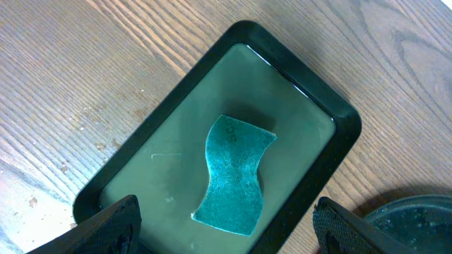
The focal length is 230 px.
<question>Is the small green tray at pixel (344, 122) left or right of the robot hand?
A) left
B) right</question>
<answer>B</answer>
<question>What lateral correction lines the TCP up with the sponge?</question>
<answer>right by 7 mm</answer>
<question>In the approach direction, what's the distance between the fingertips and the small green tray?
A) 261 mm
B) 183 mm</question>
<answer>B</answer>
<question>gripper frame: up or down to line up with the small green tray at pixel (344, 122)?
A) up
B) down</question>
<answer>B</answer>
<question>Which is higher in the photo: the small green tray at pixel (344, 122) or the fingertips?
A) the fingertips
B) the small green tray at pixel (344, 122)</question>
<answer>B</answer>
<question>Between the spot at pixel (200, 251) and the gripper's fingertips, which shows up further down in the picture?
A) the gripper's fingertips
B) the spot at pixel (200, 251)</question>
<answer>B</answer>
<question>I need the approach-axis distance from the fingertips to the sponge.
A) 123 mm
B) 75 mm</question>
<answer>A</answer>
